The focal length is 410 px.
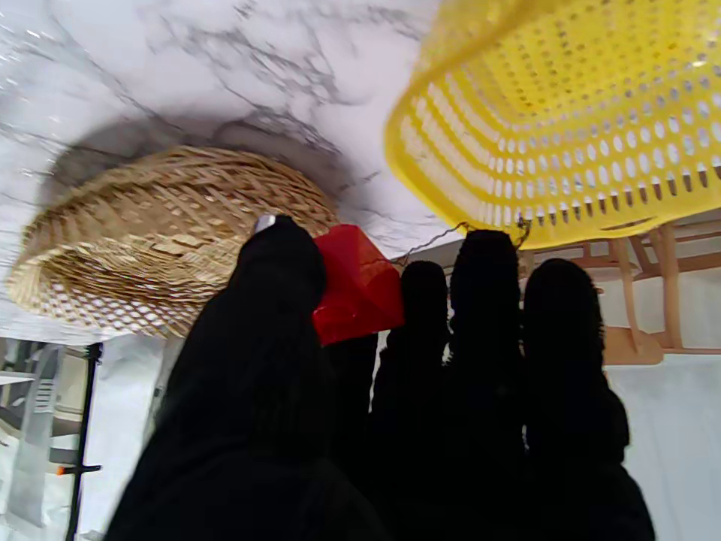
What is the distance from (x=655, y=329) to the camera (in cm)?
53.8

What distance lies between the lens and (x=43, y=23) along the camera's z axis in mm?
191

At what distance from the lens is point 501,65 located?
0.199 meters

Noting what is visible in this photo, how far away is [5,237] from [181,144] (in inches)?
10.10

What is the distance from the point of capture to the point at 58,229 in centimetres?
25.4

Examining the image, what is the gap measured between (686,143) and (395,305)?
0.187 m

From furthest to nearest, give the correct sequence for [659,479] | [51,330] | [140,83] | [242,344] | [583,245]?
1. [51,330]
2. [583,245]
3. [659,479]
4. [140,83]
5. [242,344]

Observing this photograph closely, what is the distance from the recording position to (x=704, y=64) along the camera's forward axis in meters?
0.188

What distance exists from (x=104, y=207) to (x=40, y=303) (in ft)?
0.647

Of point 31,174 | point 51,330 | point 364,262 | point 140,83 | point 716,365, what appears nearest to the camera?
point 364,262

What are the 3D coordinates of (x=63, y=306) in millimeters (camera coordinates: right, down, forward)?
(-273, 33, 394)

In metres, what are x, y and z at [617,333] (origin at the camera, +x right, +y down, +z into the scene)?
(0.364, 0.090, 0.552)

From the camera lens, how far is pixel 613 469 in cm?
9.0

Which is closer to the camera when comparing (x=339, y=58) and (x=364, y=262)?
(x=364, y=262)

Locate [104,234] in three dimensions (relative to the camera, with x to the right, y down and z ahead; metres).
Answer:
(-0.137, -0.019, 0.230)

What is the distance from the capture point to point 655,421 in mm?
492

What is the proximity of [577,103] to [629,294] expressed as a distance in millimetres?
456

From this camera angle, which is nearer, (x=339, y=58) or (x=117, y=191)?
(x=339, y=58)

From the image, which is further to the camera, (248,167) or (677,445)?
(677,445)

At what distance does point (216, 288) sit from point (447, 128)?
348 mm

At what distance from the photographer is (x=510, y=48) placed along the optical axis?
0.190 metres

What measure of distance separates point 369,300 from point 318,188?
0.202 m

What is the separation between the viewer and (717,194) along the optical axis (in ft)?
0.628
